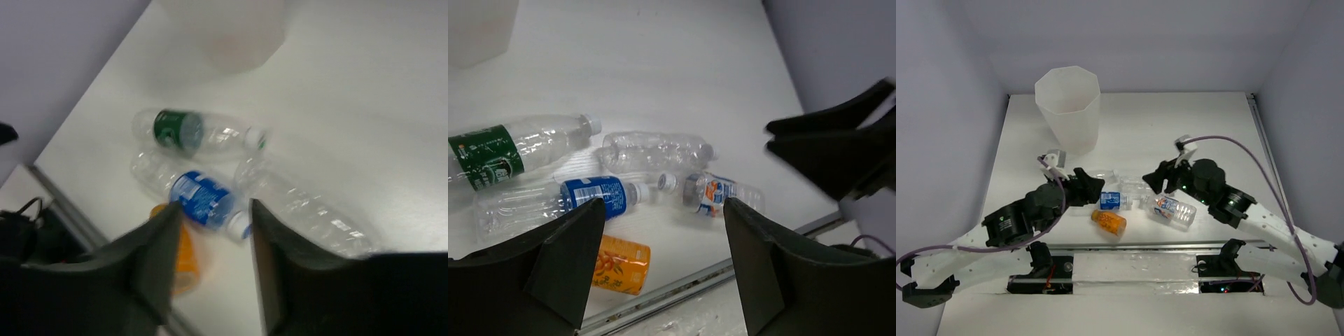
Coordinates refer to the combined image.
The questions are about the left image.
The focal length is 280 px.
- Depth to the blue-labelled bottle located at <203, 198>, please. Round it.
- Around 35 cm
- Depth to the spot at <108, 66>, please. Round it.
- Around 68 cm
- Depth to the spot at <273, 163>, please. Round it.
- Around 40 cm
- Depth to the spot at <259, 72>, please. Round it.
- Around 47 cm
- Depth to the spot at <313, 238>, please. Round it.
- Around 33 cm
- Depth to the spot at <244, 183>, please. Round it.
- Around 41 cm
